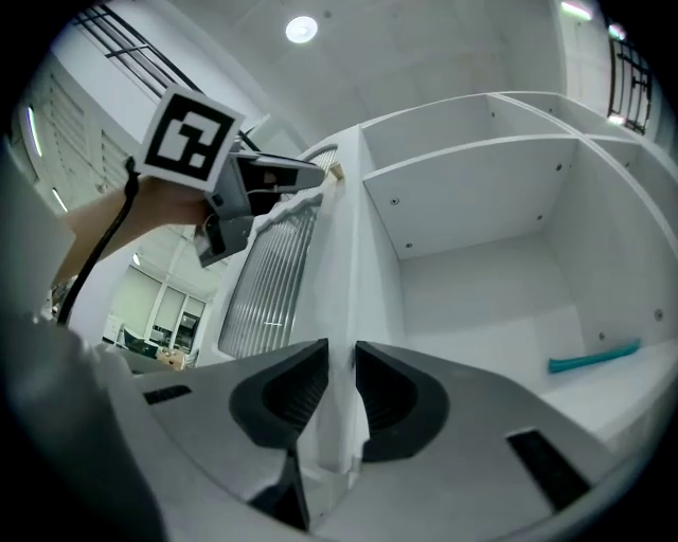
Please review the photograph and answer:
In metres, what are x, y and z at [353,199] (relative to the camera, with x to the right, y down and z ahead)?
(0.014, -0.081, 0.186)

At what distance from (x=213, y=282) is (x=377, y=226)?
4.52 metres

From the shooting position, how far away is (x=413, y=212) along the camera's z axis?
0.26 metres

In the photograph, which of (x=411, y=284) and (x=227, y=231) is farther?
(x=411, y=284)

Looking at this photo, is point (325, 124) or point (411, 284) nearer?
point (411, 284)

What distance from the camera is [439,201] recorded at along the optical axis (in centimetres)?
23.4

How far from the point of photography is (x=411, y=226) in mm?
289

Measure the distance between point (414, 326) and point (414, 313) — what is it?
0.03m

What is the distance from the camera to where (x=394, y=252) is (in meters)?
0.34

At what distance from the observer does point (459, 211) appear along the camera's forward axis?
0.24m

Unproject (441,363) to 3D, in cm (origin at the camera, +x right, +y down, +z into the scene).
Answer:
(4.9, 4.8, 6.4)

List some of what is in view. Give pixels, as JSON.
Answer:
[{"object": "ribbed glass pane", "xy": [269, 281]}]

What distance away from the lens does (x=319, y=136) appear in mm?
3295

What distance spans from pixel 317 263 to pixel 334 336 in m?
0.07

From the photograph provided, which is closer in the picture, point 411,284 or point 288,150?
point 411,284

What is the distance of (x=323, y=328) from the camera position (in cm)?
12.5

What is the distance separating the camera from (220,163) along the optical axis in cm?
9.4

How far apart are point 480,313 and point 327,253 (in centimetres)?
32.1
